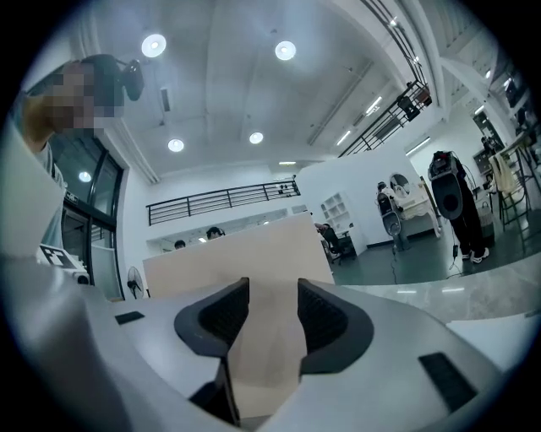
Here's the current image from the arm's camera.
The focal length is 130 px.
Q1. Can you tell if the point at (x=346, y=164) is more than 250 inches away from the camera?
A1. No.

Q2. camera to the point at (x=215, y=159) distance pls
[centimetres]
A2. I'd say 471.9 centimetres.

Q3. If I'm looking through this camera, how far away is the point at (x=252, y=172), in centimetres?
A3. It's 534.9 centimetres away.

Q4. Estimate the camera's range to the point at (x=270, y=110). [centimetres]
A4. About 411.7 centimetres.

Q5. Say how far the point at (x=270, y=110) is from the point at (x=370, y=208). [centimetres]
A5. roughly 491.8 centimetres

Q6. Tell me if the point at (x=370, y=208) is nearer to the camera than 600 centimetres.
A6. Yes.

